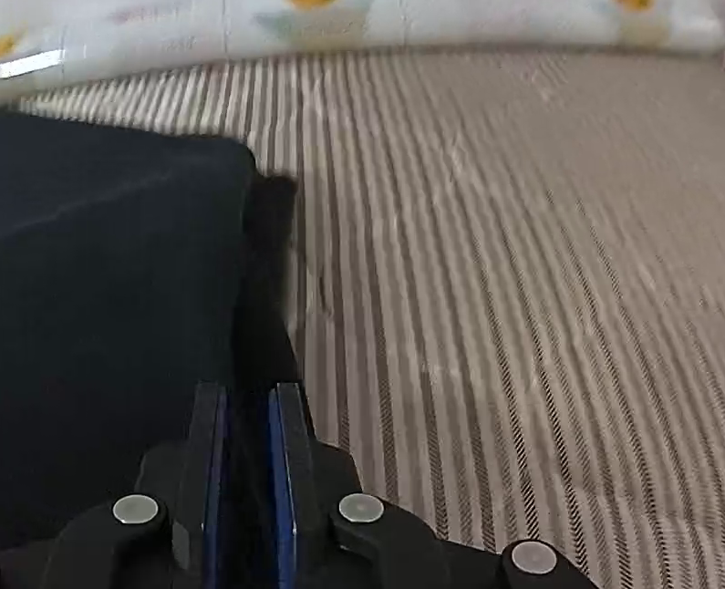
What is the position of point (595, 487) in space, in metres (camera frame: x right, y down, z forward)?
(0.082, 0.065, 0.174)

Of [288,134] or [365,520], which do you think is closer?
[365,520]

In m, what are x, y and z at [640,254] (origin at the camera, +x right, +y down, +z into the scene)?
(0.136, -0.017, 0.247)

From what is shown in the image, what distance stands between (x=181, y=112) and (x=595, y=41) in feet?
1.100

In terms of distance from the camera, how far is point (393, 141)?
29.7 cm

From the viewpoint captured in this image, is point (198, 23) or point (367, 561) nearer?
point (367, 561)

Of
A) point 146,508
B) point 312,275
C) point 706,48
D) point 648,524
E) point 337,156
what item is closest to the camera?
point 146,508

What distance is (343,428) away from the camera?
188mm

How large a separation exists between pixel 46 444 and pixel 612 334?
0.678ft

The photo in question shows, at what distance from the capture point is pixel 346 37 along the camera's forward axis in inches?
14.84

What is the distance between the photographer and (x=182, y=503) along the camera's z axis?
0.070 m

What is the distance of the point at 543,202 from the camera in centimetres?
26.9

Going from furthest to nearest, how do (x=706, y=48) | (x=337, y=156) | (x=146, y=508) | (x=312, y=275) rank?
(x=706, y=48) → (x=337, y=156) → (x=312, y=275) → (x=146, y=508)

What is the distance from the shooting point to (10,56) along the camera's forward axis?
1.126ft

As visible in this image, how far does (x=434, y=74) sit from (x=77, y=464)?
0.322m

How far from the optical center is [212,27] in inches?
14.21

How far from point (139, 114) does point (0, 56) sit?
160 millimetres

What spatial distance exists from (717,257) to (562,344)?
11.7 cm

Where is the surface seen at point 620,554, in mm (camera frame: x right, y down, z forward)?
(89, 85, 157)

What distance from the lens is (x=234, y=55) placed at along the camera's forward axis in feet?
1.197

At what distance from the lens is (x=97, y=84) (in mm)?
350

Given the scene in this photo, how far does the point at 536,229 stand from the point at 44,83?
1.152ft

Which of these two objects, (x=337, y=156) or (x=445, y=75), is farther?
(x=445, y=75)
